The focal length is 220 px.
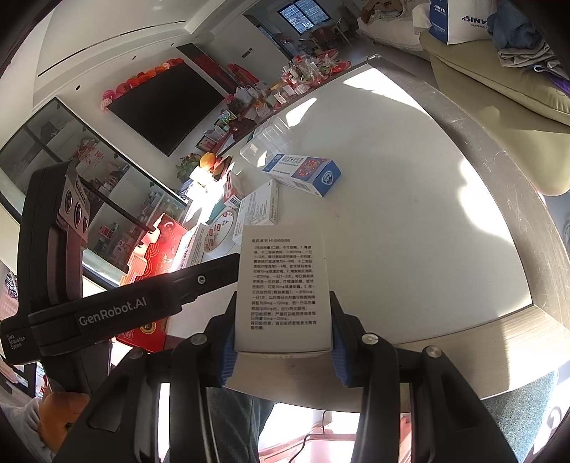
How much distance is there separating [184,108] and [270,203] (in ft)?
10.019

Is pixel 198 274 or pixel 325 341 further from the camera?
pixel 198 274

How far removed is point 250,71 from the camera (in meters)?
3.746

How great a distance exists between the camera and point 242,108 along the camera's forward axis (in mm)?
3219

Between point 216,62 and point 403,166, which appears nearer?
point 403,166

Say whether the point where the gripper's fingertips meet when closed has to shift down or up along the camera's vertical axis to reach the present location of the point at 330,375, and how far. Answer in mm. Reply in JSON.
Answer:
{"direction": "down", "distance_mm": 64}

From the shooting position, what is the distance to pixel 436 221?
0.471 ft

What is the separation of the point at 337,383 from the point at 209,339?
0.107 meters

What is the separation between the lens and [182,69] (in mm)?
2442

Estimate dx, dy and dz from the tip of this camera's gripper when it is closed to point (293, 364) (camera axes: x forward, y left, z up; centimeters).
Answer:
(3.1, -0.7, -6.7)

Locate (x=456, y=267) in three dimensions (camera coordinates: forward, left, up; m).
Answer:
(0.117, -0.120, -0.019)

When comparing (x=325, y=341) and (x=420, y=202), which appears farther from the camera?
(x=420, y=202)

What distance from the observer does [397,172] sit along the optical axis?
196 millimetres

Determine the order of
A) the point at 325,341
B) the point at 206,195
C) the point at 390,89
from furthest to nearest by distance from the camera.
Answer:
the point at 206,195 > the point at 390,89 > the point at 325,341

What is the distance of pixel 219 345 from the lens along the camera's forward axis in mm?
74

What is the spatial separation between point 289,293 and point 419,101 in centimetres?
32.1

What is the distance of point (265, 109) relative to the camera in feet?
10.569

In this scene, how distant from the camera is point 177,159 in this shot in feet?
7.375

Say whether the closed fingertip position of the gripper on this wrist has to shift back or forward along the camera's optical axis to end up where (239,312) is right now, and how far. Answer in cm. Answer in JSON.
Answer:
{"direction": "back", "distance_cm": 3.8}

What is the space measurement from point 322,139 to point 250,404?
44.9cm

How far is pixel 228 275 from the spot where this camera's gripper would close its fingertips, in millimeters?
39

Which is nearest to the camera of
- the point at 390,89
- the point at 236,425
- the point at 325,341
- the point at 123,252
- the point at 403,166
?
the point at 325,341

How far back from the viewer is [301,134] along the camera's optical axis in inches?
15.71

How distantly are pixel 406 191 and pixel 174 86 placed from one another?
346.2cm

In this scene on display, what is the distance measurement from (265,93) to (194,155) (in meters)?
1.930

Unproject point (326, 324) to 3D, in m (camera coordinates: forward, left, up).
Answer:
(0.088, -0.018, -0.036)

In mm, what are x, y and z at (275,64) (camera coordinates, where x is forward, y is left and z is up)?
(3818, 204, 4004)
